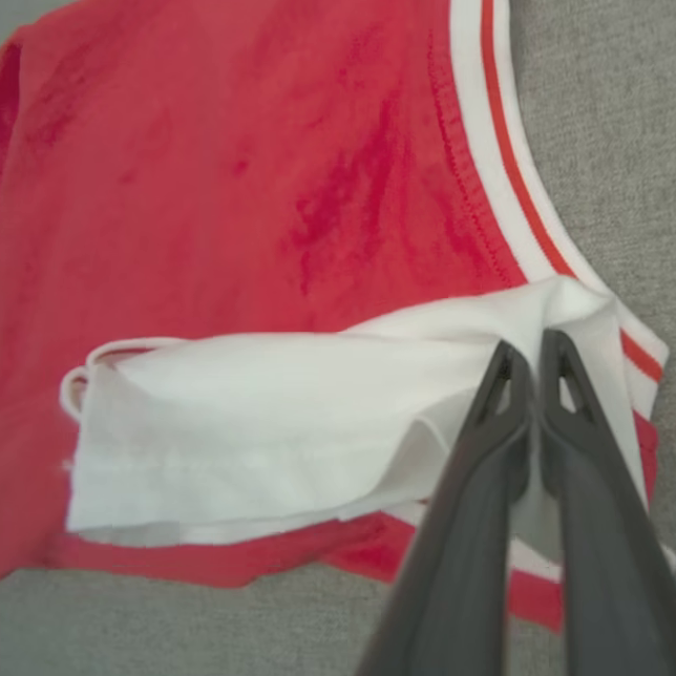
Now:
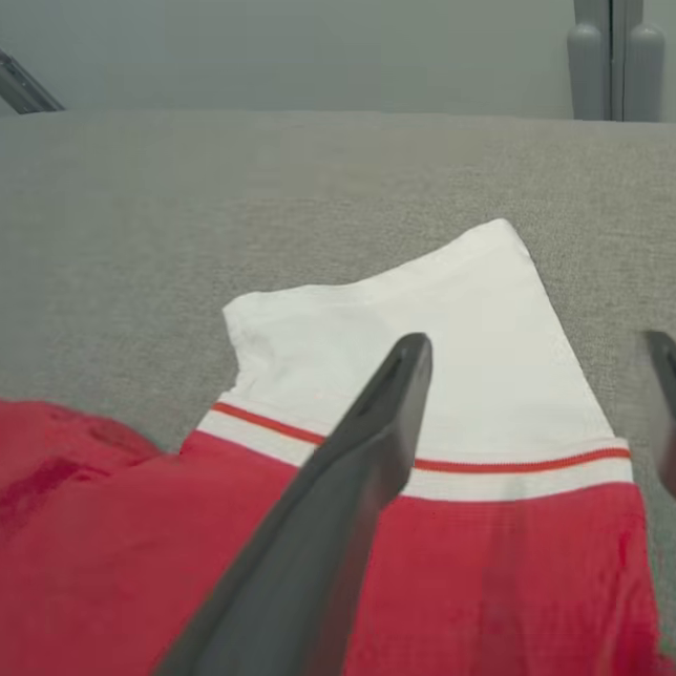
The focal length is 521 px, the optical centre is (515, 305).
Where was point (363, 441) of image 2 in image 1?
on the gripper
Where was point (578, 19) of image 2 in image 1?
out of view
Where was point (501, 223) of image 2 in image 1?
out of view
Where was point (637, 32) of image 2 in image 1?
out of view
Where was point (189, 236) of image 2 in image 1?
out of view
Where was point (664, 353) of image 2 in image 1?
on the gripper
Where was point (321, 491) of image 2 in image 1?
on the gripper
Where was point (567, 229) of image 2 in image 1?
out of view
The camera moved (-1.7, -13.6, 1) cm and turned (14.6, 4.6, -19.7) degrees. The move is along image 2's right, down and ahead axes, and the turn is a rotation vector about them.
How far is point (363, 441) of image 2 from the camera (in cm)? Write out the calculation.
In image 1: it moves with the camera, so can't triangulate
Depth ≈ 8.0 cm
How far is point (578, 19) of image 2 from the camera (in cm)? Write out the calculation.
In image 1: out of view, so can't triangulate
Depth ≈ 55.5 cm
